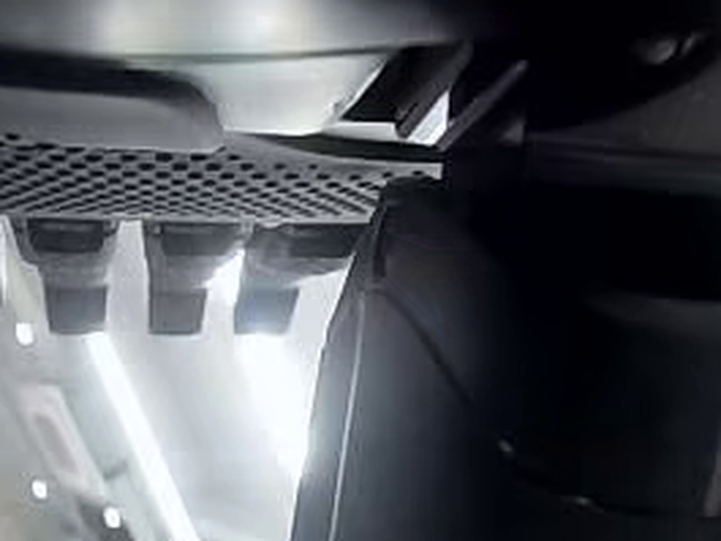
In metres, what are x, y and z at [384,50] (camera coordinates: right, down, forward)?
(0.001, -0.013, 0.057)

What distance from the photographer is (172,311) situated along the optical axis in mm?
163

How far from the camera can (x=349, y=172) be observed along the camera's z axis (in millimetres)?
99

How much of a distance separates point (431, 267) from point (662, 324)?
0.042 ft

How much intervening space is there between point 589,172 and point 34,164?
0.050 meters

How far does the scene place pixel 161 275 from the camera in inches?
6.02

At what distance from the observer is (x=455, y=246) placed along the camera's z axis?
50mm

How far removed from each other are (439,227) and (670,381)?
16 millimetres

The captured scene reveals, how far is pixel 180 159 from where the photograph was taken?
8.8 centimetres

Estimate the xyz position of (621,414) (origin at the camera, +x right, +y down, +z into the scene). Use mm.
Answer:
(13, 7, 43)

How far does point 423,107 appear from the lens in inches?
3.55

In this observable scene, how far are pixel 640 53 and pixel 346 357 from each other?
0.080 feet

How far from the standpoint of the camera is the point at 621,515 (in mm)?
44

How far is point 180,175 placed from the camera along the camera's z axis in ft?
0.309

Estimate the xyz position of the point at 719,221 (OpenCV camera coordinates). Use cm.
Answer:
(2.0, -0.2, 5.4)

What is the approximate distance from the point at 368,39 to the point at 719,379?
28mm

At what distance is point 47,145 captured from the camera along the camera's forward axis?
73 mm
